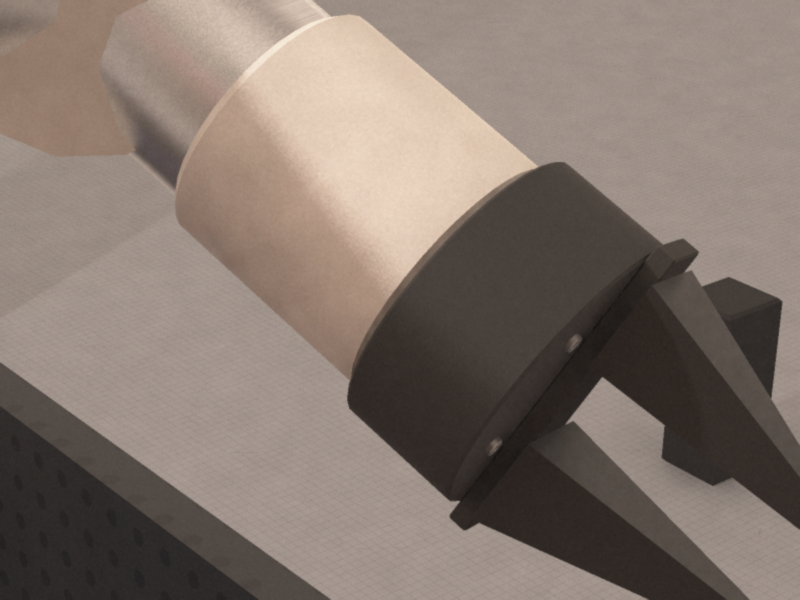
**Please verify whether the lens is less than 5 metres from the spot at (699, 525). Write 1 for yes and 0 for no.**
1

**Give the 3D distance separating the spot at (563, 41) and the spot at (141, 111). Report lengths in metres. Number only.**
3.43

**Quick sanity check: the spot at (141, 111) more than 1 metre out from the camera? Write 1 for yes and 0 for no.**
0

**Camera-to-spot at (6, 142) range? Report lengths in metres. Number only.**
3.26

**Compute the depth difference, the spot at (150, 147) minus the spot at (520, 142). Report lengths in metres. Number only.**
-2.82

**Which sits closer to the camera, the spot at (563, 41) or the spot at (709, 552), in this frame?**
spot at (709, 552)

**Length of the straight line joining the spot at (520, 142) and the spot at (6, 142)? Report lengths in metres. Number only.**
0.87

